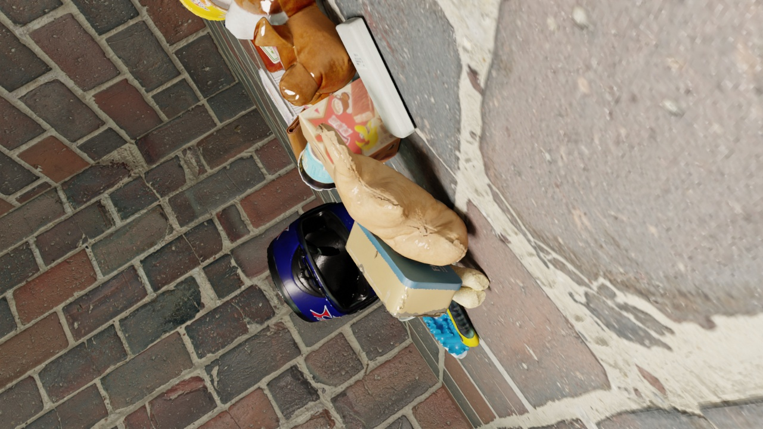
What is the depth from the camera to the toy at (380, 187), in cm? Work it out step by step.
Edge pixels: (311, 139), (466, 253)
True size across the line of sight ≈ 21.7 cm
Apparent size = √((466 - 311)² + (253 - 139)²) = 192 px
Focal length ≈ 550 px
Distance = focal length · true size / apparent size = 550 · 21.7 / 192 = 62.2 cm
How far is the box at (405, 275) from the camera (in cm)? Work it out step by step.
Edge pixels: (345, 246), (453, 297)
True size across the line of sight ≈ 15.2 cm
Apparent size = √((453 - 345)² + (297 - 246)²) = 119 px
Distance = focal length · true size / apparent size = 550 · 15.2 / 119 = 70.3 cm
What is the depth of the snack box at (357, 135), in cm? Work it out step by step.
Edge pixels: (299, 160), (378, 111)
True size across the line of sight ≈ 11.9 cm
Apparent size = √((378 - 299)² + (160 - 111)²) = 93 px
Distance = focal length · true size / apparent size = 550 · 11.9 / 93 = 70.4 cm
